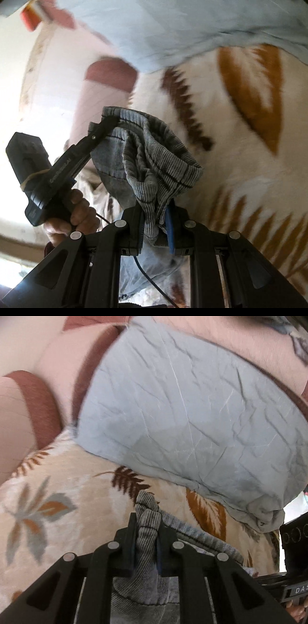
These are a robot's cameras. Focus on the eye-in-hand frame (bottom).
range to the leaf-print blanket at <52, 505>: 7.9 inches
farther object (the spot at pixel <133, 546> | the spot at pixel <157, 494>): the spot at pixel <157, 494>
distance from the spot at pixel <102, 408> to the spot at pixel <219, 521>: 13.5 inches
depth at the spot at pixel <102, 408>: 10.9 inches
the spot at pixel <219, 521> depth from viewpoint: 10.6 inches
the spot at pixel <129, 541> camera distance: 3.2 inches
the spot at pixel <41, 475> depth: 9.2 inches
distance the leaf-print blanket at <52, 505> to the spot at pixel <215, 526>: 12.2 inches
